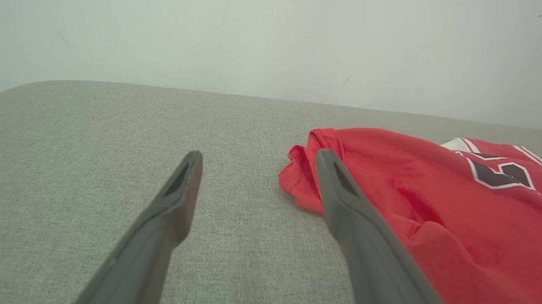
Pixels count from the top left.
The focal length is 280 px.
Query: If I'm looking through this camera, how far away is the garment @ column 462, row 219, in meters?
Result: 0.225
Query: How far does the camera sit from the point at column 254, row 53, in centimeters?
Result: 55.7
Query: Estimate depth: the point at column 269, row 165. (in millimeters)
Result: 273
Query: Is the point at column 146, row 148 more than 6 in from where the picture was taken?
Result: Yep.
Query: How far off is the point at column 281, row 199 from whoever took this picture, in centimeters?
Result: 23.8
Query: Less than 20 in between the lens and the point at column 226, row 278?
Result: Yep.
